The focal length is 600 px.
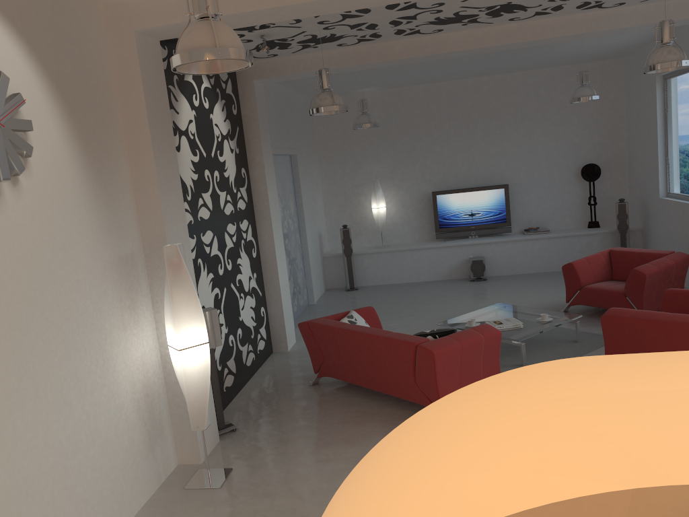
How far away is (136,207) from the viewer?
14.6ft

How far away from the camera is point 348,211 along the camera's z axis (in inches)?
448

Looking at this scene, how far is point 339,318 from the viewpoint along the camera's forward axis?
20.0ft

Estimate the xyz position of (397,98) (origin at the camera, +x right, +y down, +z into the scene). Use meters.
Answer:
(0.97, -2.92, 10.90)

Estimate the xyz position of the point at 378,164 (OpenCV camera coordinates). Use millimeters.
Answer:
(635, -1755, 11157)

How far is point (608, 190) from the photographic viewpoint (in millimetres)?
10608

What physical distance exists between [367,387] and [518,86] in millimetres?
7192

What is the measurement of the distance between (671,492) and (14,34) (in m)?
3.72

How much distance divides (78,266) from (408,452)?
3103mm

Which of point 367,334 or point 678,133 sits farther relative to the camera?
point 678,133

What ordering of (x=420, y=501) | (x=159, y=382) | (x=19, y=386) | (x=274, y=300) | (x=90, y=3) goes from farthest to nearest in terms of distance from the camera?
1. (x=274, y=300)
2. (x=159, y=382)
3. (x=90, y=3)
4. (x=19, y=386)
5. (x=420, y=501)

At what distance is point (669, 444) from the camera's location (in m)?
0.86

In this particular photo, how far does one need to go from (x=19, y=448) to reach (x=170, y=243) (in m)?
1.84

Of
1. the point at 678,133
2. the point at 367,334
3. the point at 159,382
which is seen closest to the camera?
the point at 159,382

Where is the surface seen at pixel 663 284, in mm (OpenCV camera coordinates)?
(3710, 302, 6949)

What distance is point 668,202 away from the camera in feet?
28.7

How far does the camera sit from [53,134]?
11.7 feet

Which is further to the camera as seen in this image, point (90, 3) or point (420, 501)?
point (90, 3)

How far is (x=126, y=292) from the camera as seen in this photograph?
421 cm

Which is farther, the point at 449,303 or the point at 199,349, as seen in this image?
the point at 449,303

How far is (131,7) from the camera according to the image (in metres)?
4.20

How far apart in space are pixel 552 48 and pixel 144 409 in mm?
7216

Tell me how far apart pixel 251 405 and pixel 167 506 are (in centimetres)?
173
